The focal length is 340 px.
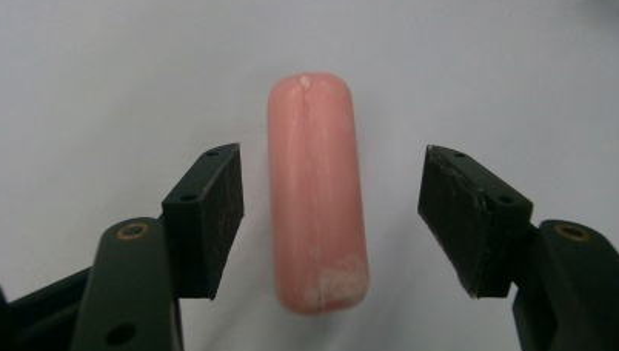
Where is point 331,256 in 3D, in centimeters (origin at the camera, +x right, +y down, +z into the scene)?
(0.7, 2.4, 9.8)

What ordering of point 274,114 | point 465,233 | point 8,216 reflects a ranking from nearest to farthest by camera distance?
point 465,233
point 274,114
point 8,216

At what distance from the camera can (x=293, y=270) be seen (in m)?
0.099

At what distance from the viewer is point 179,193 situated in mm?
78

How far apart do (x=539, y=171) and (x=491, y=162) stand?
26 mm

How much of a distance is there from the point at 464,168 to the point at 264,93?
0.348 feet

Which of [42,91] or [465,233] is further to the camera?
[42,91]

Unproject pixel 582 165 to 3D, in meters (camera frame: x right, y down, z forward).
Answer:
(0.142, -0.005, 0.172)

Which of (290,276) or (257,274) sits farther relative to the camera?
(257,274)

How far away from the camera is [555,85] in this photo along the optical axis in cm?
18.0

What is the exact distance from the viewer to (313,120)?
108 millimetres

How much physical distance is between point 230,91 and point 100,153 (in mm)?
66

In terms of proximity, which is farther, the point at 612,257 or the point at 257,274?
the point at 257,274

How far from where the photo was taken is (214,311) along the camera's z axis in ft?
0.468

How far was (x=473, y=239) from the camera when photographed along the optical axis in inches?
3.14

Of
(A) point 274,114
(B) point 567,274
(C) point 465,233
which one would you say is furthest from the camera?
(A) point 274,114

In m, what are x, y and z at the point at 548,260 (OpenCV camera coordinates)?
(0.047, 0.017, 0.065)

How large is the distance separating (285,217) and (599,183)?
17.2 cm

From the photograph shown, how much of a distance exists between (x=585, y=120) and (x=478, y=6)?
0.085 m

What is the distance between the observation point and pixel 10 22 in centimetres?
16.4

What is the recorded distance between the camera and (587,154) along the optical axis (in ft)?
0.568

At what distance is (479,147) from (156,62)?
16.7cm

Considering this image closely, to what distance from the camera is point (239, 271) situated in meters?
0.147
